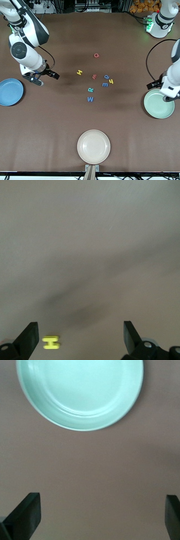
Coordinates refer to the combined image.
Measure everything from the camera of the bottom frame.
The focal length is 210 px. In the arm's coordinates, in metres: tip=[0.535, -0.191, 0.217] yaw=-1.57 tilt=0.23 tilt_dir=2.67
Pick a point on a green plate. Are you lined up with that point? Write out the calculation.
Green plate: pixel (80, 364)
Going straight down, the gripper lands at: (124, 423)
Gap right in the image ≈ -0.070 m
Gap up in the image ≈ 0.102 m
Image right, in the arm's axes = (cos(yaw), sin(yaw)) = (cos(-1.57), sin(-1.57)) = (0.001, -1.000)
Image up, in the arm's axes = (-sin(yaw), cos(yaw)) = (1.000, 0.001)
Move = gap right × image right + gap up × image up = -0.070 × (0.001, -1.000) + 0.102 × (1.000, 0.001) = (0.102, 0.070) m
Goal = tip + move = (0.535, -0.191) + (0.102, 0.070) = (0.637, -0.121) m
Distance to move = √(0.102² + 0.070²) = 0.124 m
Lined up (within 0.02 m)? 0.124 ≥ 0.02, so no
